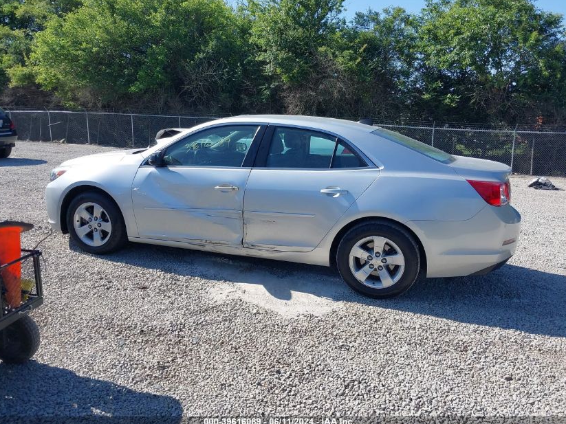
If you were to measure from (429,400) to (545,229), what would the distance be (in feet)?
18.5

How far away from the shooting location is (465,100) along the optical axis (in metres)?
20.6

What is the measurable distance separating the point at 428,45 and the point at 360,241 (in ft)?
57.8

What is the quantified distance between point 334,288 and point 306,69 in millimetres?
16786

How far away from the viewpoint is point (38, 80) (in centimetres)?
2575

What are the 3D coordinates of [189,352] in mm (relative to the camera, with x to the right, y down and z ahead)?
(-687, 1036, 3930)

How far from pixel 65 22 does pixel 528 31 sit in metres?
21.1

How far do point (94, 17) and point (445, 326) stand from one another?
2392 cm

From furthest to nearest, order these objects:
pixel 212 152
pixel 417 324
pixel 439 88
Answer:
pixel 439 88 > pixel 212 152 > pixel 417 324

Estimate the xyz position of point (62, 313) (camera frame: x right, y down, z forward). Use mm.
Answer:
(-1868, 861, 4523)

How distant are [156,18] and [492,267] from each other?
21345mm

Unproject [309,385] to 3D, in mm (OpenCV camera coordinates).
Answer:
(177, 1144, 3532)

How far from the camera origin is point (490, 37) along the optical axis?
1904cm

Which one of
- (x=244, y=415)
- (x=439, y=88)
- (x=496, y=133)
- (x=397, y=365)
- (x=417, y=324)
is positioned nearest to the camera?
(x=244, y=415)

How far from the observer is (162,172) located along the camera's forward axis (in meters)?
5.64

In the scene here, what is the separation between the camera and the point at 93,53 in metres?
23.4

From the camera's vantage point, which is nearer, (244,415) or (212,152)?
(244,415)

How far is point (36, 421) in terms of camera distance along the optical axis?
122 inches

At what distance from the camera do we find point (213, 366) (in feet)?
12.3

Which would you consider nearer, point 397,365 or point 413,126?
point 397,365

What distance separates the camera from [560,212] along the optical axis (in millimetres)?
9593

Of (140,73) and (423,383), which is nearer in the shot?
(423,383)

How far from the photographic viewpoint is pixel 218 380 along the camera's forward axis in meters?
3.57
